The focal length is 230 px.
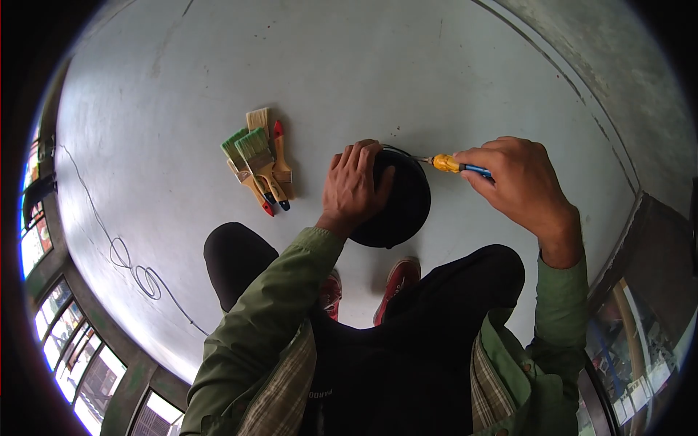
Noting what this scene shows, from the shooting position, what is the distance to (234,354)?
0.199m

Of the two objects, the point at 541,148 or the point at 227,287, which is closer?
the point at 541,148

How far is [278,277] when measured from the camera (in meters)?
0.287

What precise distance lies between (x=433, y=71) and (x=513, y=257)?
46.2 cm

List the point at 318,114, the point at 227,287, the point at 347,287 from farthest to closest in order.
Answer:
1. the point at 347,287
2. the point at 318,114
3. the point at 227,287

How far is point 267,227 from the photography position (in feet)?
2.120

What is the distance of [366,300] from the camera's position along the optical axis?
730 mm

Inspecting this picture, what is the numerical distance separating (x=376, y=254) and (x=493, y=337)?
462mm

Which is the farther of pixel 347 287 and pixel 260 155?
pixel 347 287

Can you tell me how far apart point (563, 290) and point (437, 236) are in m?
0.457

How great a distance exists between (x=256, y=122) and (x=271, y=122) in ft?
0.141

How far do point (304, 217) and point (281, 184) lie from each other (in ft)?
0.365

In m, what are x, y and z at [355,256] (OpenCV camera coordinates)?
(-0.029, 0.089, 0.672)

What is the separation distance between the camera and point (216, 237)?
369mm

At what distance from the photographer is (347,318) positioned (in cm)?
77.1

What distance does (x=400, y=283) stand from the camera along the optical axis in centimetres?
64.0

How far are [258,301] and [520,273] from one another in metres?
0.435

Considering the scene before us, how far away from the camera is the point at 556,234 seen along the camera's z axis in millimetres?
157

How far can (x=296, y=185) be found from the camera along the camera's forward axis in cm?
57.2

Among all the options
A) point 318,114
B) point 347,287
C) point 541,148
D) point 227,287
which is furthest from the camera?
point 347,287

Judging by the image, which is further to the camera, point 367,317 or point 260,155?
point 367,317

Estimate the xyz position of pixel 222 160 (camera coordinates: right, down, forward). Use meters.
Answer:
(-0.439, -0.205, 0.565)

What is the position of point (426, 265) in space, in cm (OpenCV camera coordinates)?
(18.5, 11.9, 66.3)
